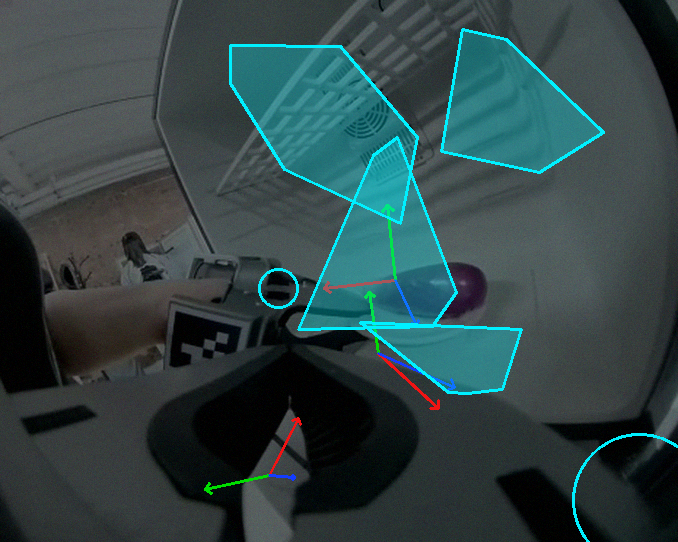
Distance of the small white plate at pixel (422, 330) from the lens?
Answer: The z-distance from the camera to the small white plate at pixel (422, 330) is 20.6 cm.
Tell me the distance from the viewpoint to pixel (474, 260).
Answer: Pixel (474, 260) lies at roughly 28.9 cm from the camera.
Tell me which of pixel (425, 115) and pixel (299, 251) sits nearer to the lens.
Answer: Of pixel (299, 251) and pixel (425, 115), the one nearer the lens is pixel (425, 115).
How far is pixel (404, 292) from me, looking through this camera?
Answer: From the lens, pixel (404, 292) is about 21.8 cm away.
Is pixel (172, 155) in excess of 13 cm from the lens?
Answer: yes
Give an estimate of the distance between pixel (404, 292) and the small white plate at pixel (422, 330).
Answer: The segment joining pixel (404, 292) and the small white plate at pixel (422, 330) has a length of 3.9 cm.
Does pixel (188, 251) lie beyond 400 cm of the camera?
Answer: no
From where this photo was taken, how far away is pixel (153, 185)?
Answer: The distance from the camera to pixel (153, 185) comes out to 205.3 cm.
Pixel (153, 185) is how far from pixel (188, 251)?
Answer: Between pixel (188, 251) and pixel (153, 185), the distance is 141.4 cm.
